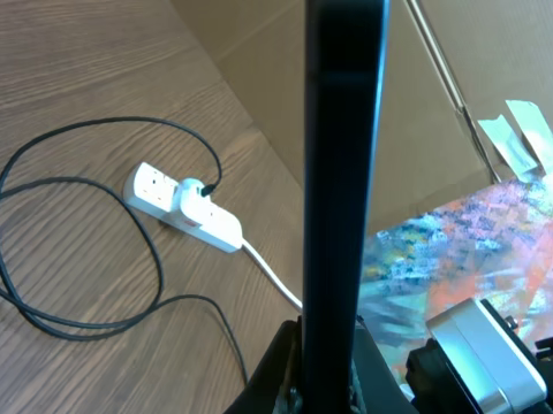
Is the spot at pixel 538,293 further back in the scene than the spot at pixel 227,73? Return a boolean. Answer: true
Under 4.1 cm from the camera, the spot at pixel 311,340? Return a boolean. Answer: false
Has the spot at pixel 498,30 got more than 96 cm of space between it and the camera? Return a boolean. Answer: false
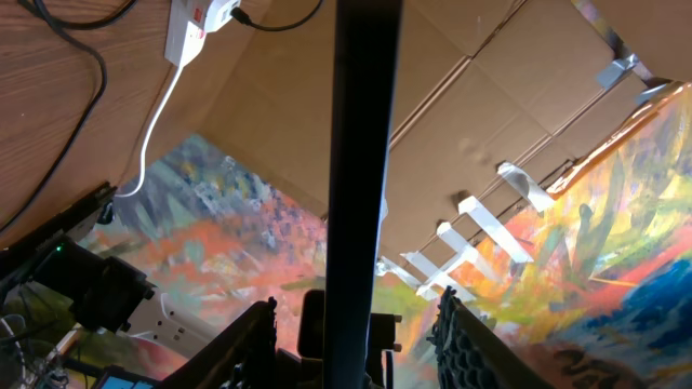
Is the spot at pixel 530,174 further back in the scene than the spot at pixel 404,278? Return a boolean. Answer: false
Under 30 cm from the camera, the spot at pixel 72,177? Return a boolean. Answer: false
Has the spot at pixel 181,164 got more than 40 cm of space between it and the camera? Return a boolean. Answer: true
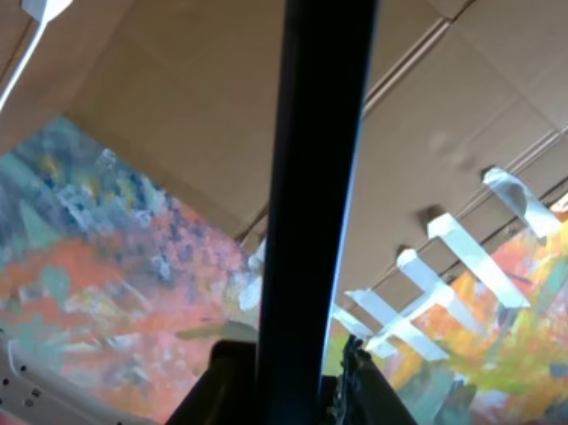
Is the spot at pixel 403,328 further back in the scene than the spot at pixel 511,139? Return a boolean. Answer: true
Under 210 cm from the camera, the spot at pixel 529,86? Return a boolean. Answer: true
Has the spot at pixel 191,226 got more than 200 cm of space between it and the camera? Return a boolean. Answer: false
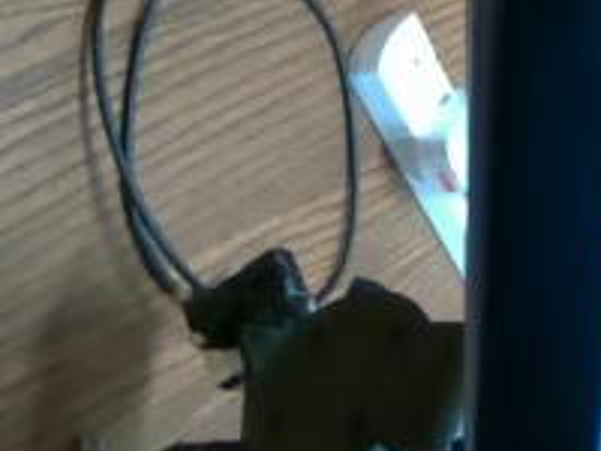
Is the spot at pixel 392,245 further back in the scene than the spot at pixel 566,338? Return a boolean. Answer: true
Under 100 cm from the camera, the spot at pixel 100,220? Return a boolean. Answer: true
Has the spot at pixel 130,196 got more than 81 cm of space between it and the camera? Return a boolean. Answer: false
